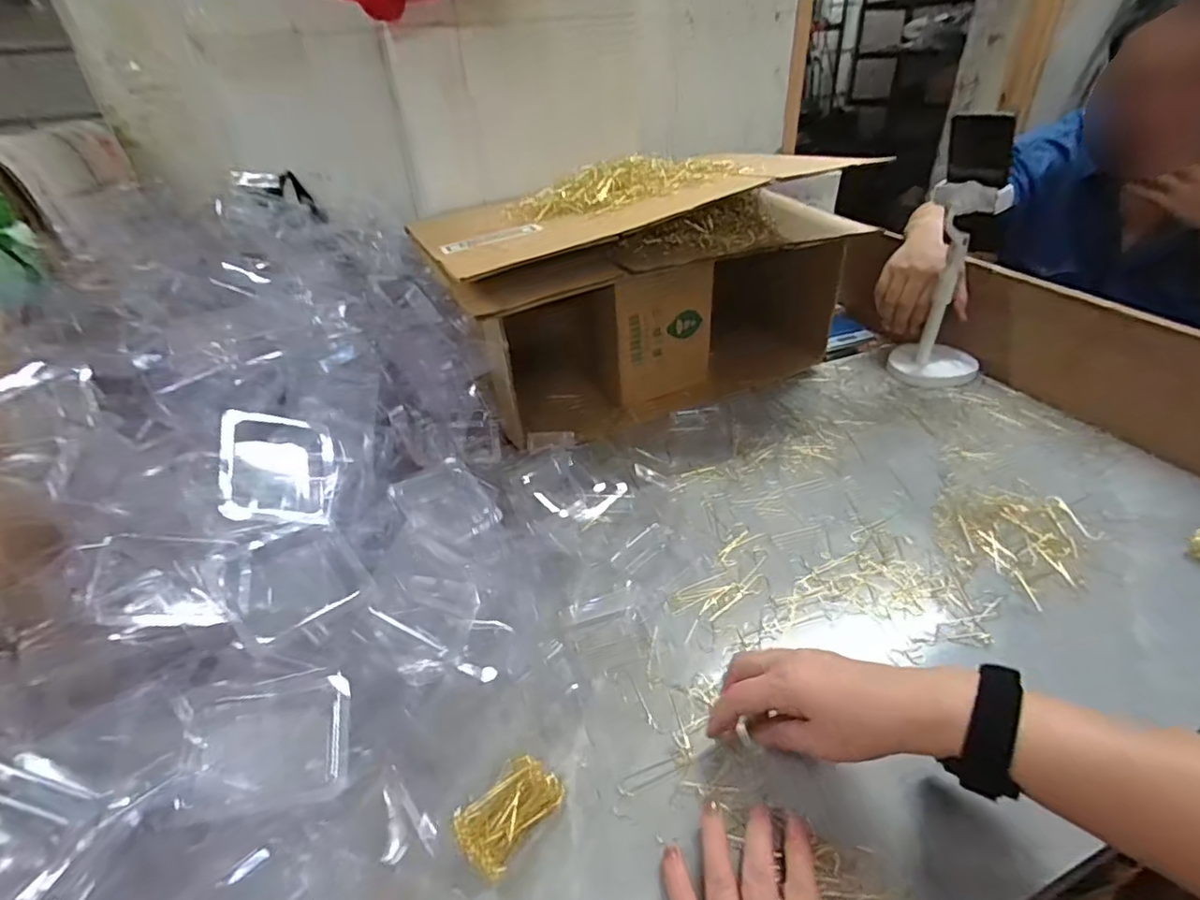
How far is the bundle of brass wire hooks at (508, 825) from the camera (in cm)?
38.3
